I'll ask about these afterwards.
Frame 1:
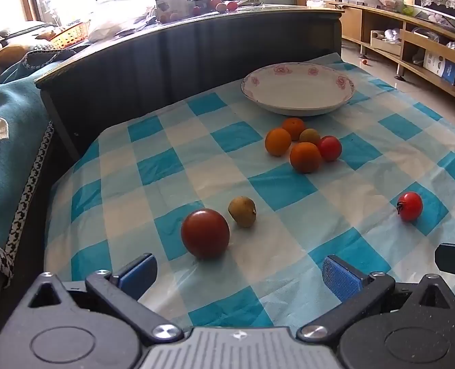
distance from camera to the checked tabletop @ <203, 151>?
332 mm
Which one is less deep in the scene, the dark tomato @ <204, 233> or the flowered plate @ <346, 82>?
The dark tomato
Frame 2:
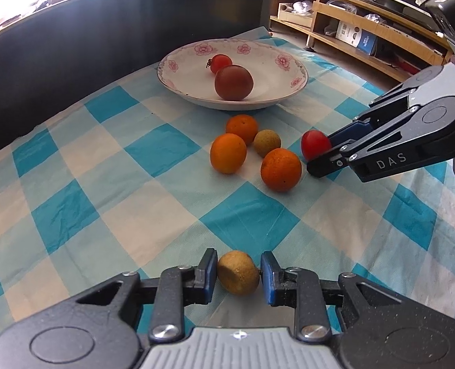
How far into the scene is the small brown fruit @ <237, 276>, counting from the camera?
137 mm
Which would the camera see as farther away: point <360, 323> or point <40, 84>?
Point <40, 84>
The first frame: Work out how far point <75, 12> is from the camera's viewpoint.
1899 mm
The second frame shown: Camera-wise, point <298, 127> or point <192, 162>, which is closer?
Point <192, 162>
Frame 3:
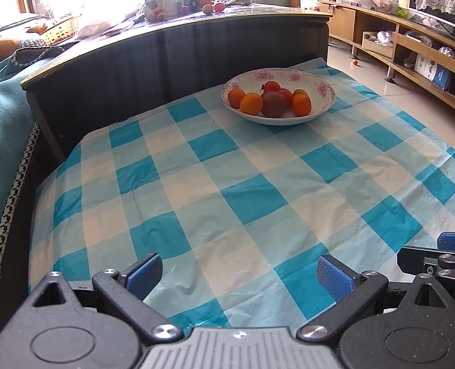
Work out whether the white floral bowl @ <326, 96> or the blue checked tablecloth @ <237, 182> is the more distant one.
The white floral bowl
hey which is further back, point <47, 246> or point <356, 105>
Point <356, 105>
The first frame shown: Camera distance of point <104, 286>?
80 mm
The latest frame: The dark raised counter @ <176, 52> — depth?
408 mm
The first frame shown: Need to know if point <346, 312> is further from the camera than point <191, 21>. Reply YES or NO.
NO
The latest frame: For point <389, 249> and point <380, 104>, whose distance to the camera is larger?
Point <380, 104>
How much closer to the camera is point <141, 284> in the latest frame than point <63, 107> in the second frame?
177 mm
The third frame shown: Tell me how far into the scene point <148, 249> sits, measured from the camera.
243 mm
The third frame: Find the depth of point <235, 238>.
244 mm
